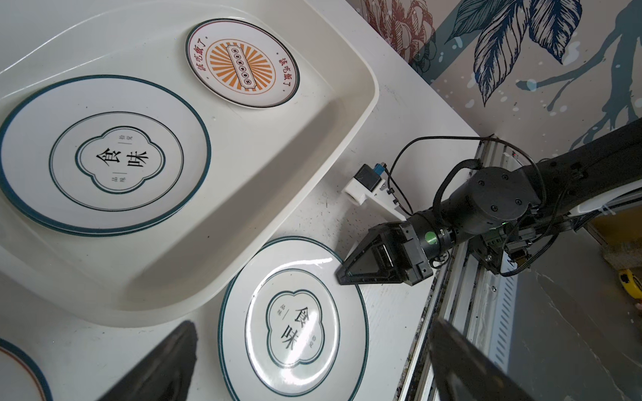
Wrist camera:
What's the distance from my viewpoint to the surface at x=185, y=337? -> 8.7 cm or so.
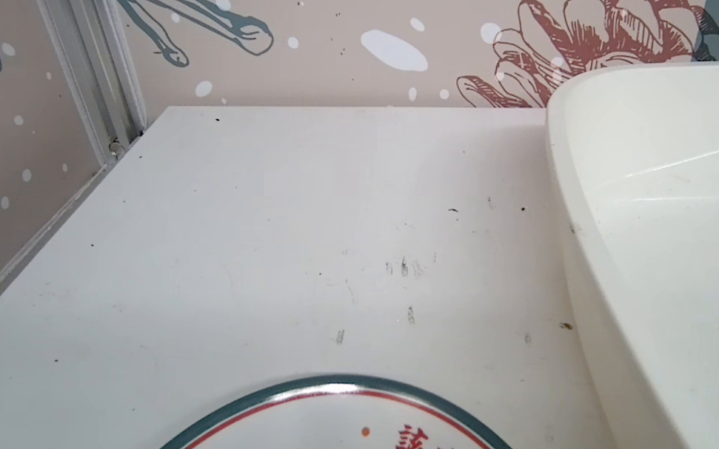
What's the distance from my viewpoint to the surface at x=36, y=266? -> 32.9 cm or so.
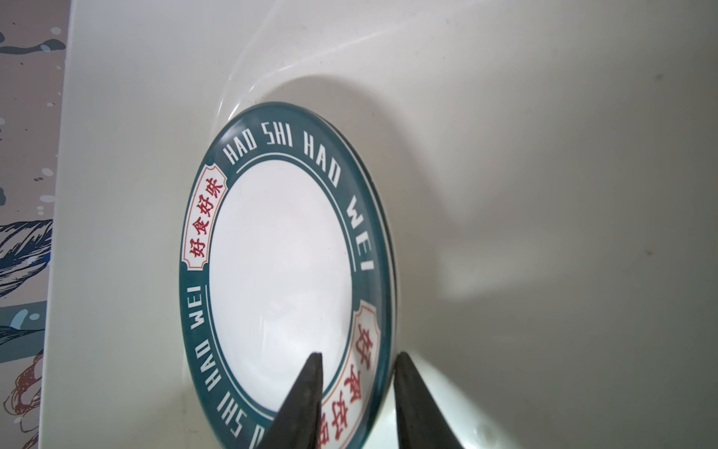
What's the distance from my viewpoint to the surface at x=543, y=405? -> 7.8 cm or so.
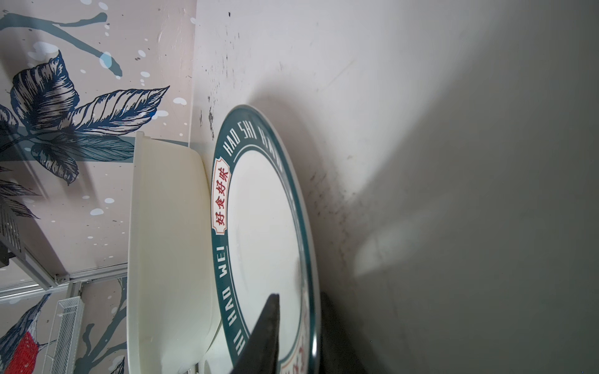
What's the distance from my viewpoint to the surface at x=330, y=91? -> 8.5 cm or so.
